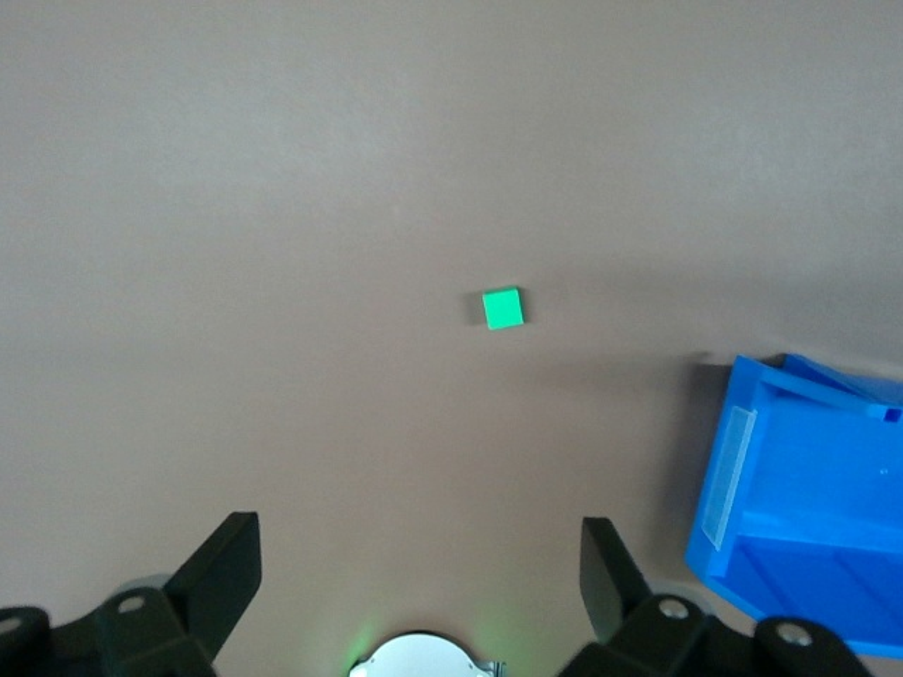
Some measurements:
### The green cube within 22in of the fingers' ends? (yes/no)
yes

